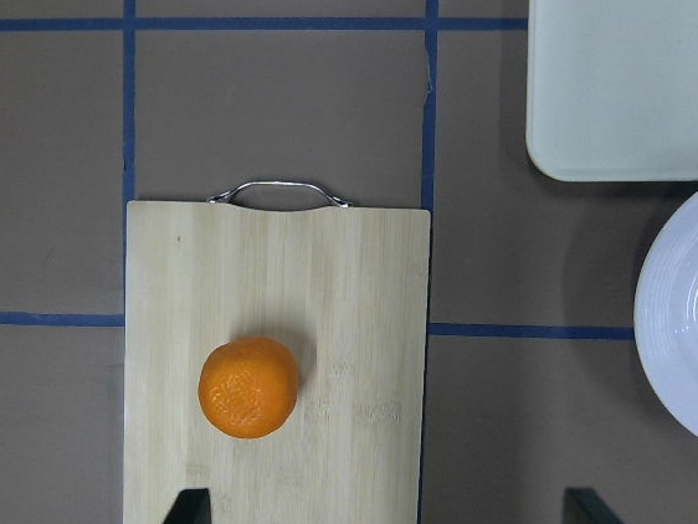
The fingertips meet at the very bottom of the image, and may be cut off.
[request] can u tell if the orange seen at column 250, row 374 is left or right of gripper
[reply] The answer is left.
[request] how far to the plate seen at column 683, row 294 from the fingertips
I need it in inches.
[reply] The gap is 14.5 in.
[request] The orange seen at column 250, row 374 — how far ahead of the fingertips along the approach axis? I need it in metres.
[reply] Something like 0.233 m.
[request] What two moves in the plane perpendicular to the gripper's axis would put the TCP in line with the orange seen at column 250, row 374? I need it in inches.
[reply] You'd move 2.9 in left and 0.9 in down.
